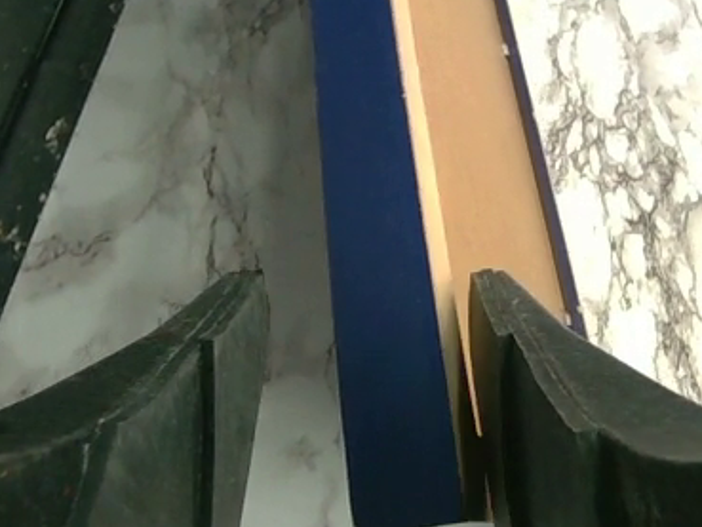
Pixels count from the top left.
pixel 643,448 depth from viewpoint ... 0.062 m.
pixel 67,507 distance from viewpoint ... 0.068 m.
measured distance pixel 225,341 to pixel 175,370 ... 0.024 m.
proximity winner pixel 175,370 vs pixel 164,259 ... Pixel 175,370.
